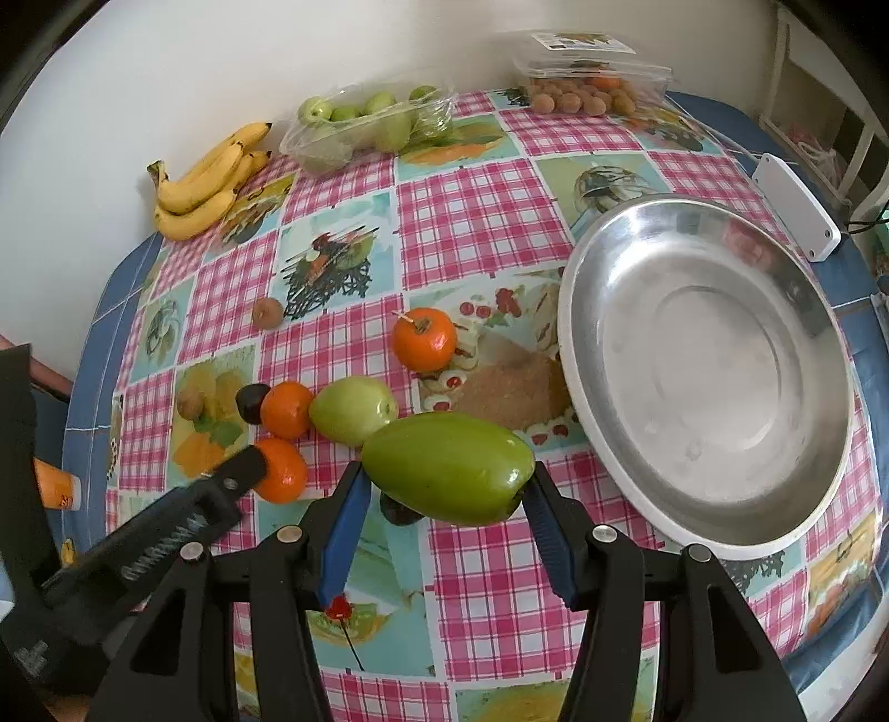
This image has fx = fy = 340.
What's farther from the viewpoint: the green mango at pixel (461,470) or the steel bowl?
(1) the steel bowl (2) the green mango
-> (1)
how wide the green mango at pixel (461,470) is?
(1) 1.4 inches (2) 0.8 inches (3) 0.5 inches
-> (1)
